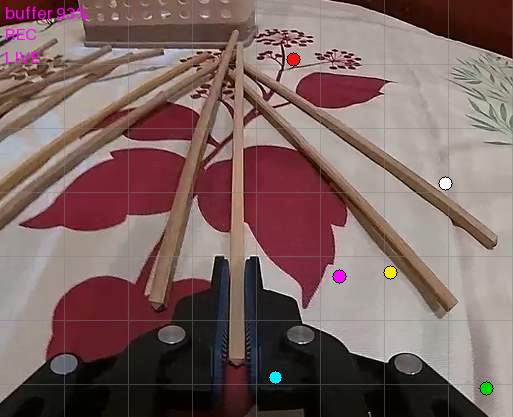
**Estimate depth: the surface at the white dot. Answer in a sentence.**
In camera coordinates, the surface at the white dot has a depth of 17.2 cm.

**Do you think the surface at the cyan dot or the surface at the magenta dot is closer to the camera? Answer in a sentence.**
When the surface at the cyan dot and the surface at the magenta dot are compared by distance to the camera, the closer is the surface at the cyan dot.

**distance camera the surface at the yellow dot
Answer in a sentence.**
The depth of the surface at the yellow dot is 13.4 cm.

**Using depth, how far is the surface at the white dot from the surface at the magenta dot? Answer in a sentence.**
From the surface at the white dot to the surface at the magenta dot it is 9.1 cm.

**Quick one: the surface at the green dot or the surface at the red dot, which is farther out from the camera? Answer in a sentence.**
Depth comparison of the surface at the red dot and the surface at the green dot: the farther is the surface at the red dot.

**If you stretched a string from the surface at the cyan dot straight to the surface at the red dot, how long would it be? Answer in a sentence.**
The surface at the cyan dot and the surface at the red dot are 26.6 cm apart.

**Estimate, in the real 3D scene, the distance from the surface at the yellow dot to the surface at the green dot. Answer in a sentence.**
The straight-line distance between the surface at the yellow dot and the surface at the green dot is 6.6 cm.

